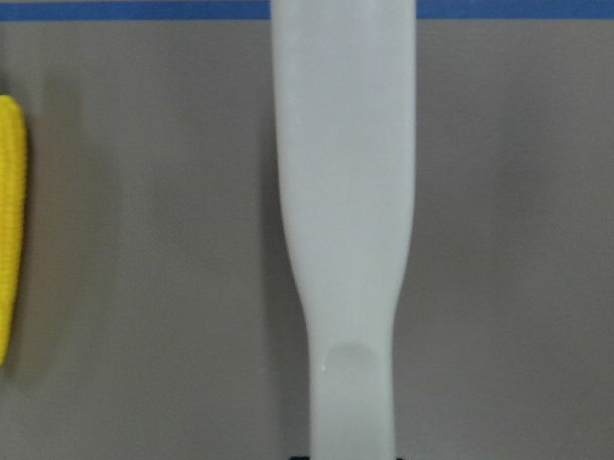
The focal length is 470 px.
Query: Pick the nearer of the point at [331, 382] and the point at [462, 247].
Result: point at [331, 382]
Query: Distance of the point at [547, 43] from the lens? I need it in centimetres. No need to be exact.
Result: 23
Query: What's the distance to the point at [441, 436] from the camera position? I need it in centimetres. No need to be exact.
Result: 25
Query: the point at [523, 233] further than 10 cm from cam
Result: Yes.
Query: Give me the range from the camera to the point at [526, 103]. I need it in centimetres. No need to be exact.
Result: 23
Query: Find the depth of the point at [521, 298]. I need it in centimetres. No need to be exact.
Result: 24
